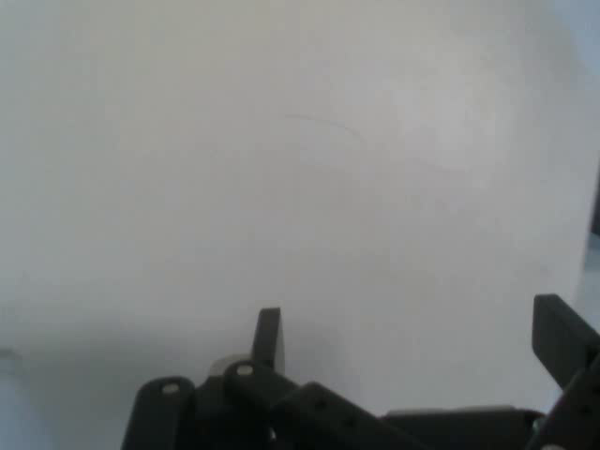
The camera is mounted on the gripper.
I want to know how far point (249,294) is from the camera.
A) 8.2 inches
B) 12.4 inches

B)

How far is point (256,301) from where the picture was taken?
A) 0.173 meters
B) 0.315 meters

B)

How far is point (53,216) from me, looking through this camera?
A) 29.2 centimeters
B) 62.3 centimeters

A)

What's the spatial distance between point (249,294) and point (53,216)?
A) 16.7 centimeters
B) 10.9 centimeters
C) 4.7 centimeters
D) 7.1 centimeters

B)

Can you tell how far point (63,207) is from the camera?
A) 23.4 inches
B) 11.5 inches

B)

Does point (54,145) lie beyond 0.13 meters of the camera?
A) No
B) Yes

B)

